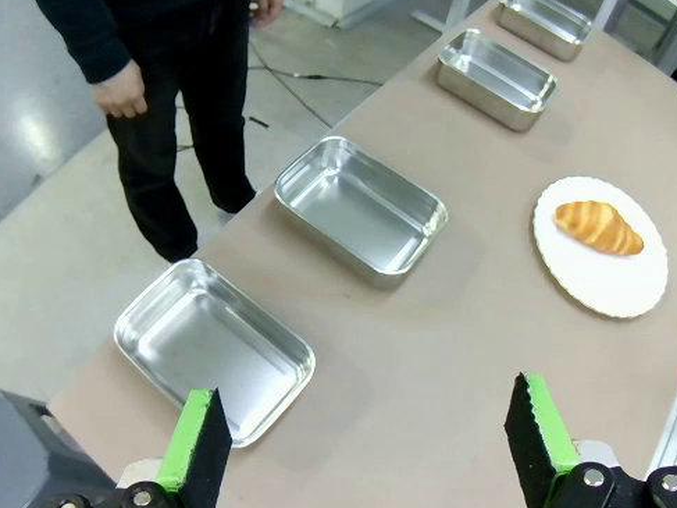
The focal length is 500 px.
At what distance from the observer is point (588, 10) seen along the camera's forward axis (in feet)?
8.619

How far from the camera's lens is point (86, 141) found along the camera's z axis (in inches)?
70.10

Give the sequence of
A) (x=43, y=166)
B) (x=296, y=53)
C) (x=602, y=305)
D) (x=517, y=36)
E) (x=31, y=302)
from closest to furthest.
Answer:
(x=602, y=305)
(x=517, y=36)
(x=31, y=302)
(x=43, y=166)
(x=296, y=53)

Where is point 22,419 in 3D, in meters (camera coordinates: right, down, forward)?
(-0.641, 0.335, 0.848)

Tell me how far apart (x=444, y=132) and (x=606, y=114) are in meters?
0.343

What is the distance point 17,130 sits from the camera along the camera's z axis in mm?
1778

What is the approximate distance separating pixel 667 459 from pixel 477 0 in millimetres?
2505

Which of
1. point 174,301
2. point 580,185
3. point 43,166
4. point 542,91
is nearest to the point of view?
point 174,301

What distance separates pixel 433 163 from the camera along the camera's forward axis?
2.260 feet

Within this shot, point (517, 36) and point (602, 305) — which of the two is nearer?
point (602, 305)

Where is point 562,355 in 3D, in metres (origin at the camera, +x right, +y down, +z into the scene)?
(0.272, 0.122, 0.563)

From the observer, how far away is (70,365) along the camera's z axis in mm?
1372

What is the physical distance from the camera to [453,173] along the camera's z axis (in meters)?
0.683

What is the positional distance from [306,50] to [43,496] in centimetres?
196.2

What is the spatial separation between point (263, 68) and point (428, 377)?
181.0 centimetres

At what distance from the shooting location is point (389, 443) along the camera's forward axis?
19.52 inches

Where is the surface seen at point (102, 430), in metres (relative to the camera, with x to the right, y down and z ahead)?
(-0.248, 0.185, 0.468)

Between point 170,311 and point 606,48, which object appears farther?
point 606,48

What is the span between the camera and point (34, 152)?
5.681 ft

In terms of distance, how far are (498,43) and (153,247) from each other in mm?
1112

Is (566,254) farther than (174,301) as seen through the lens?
Yes

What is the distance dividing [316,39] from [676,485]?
233.0 cm

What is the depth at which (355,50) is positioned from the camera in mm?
2148
